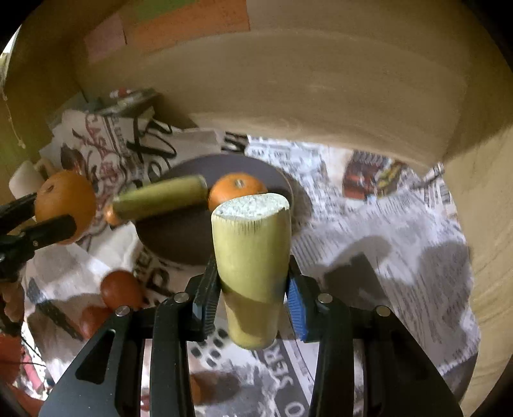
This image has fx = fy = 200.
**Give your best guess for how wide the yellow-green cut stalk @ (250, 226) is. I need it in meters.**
About 0.034 m

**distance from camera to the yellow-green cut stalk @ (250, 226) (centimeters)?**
About 7.7 cm

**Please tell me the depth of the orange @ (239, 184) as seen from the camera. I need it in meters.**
About 0.196 m

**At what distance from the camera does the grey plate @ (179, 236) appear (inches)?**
About 8.2 in

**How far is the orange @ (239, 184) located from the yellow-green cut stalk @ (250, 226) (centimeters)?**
About 12.3 cm

